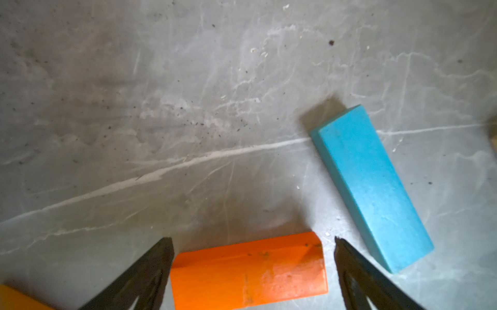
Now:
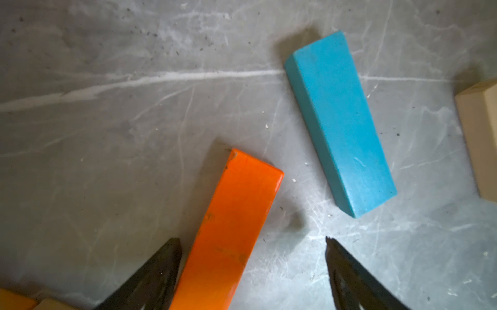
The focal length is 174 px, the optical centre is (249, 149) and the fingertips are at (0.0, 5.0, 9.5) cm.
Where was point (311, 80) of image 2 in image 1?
[336, 151]
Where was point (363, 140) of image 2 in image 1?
[391, 199]
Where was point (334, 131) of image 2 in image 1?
[362, 194]
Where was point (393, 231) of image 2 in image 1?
[436, 280]
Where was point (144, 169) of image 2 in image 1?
[198, 232]
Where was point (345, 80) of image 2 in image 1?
[369, 148]
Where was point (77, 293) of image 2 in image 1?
out of view
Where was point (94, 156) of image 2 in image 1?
[161, 224]
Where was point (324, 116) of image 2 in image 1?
[351, 180]
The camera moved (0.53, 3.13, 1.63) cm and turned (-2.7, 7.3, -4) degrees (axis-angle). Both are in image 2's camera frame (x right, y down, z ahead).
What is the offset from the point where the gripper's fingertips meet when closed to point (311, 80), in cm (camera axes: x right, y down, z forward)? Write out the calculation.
In image 1: (336, 151)
Lens distortion: small
Without the rotation = (336, 151) rotated by (2.7, -7.3, 4) degrees = (310, 148)
Parallax in y = 148 - 80 = 68 px
Pixels from centre = 148 - 149 = -1 px
Depth = (focal length * move down - pixels from centre * move ahead) / parallax = (174 * 3.13 - (-1) * 1.63) / 68 = (544.62 - (-1.63)) / 68 = 546.25 / 68 = 8.0 cm
Right of the camera ~ 2.8 cm
Down from the camera ~ -3.0 cm
Offset = (right, down, depth) - fingertips = (2.8, -3.0, 8.0) - (0.0, 5.0, 9.5) = (2.8, -8.0, -1.5) cm
Would closing now pinch that exact spot? no
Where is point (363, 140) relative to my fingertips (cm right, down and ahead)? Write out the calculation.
In image 1: (391, 199)
Lens distortion: small
Without the rotation = (391, 199) rotated by (2.7, -7.3, 4) degrees = (353, 194)
Parallax in y = 194 - 140 = 54 px
Pixels from centre = 194 - 149 = 45 px
Depth = (focal length * move down - pixels from centre * move ahead) / parallax = (174 * 3.13 - 45 * 1.63) / 54 = (544.62 - 73.35) / 54 = 471.27 / 54 = 8.7 cm
Right of the camera = (x - centre x) * depth / focal length = (363 - 249) * 8.7 / 174 = 5.7 cm
Down from the camera = (y - centre y) * depth / focal length = (140 - 149) * 8.7 / 174 = -0.5 cm
Offset = (right, down, depth) - fingertips = (5.7, -0.5, 8.7) - (0.0, 5.0, 9.5) = (5.7, -5.5, -0.8) cm
Would closing now pinch that exact spot? no
